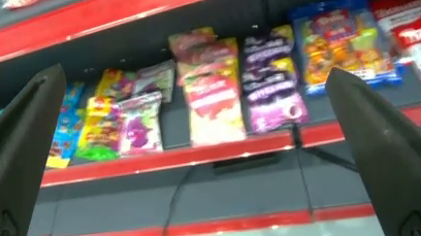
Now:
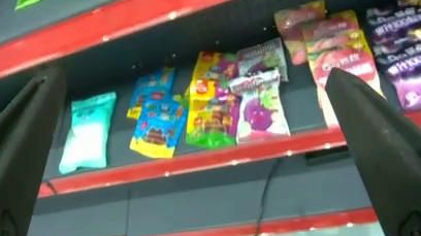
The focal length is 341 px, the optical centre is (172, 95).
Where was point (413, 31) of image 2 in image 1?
[274, 61]
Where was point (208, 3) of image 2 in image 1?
[23, 51]
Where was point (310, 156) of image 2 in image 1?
[216, 165]
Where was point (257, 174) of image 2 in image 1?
[169, 181]
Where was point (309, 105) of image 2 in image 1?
[182, 125]
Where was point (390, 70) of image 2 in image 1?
[250, 96]
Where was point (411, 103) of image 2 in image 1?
[259, 128]
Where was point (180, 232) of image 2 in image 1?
[97, 233]
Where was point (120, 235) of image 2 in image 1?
[45, 235]
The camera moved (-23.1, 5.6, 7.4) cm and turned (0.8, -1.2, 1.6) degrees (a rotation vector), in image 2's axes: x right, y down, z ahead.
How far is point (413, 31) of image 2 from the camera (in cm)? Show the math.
Same point in image 1: (274, 61)
Lens distortion: small
Corrected for the turn = (274, 61) rotated by (-0.8, 1.2, -1.6) degrees = (281, 63)
Shift in x = 281 - 413 = -132 px
Pixels from centre = 281 - 172 = 109 px
Depth = (focal length * move right - pixels from centre * move ahead) / shift = (341 * (-23.1) - 109 * 7.4) / (-132) = (-7877.1 - 806.6) / (-132) = -8683.7 / (-132) = 65.8 cm
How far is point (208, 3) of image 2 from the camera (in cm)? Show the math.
Same point in image 1: (23, 51)
Lens distortion: small
Corrected for the turn = (23, 51) rotated by (-0.8, 1.2, -1.6) degrees = (31, 60)
Shift in x = 31 - 208 = -177 px
Pixels from centre = 31 - 172 = -141 px
Depth = (focal length * move right - pixels from centre * move ahead) / shift = (341 * (-23.1) - (-141) * 7.4) / (-177) = (-7877.1 - (-1043.4)) / (-177) = -6833.7 / (-177) = 38.6 cm
